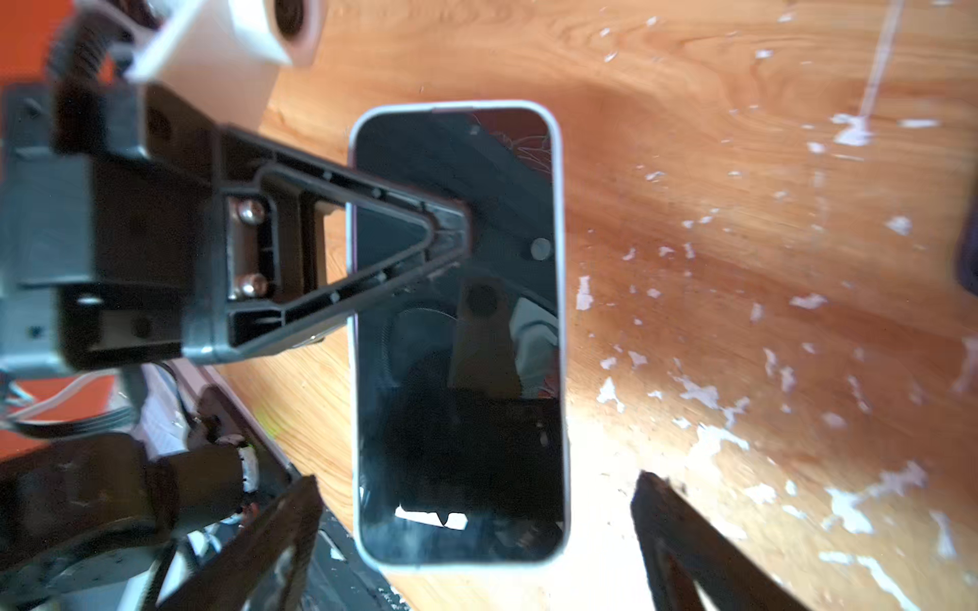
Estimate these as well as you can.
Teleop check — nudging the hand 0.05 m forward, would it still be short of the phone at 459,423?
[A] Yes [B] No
B
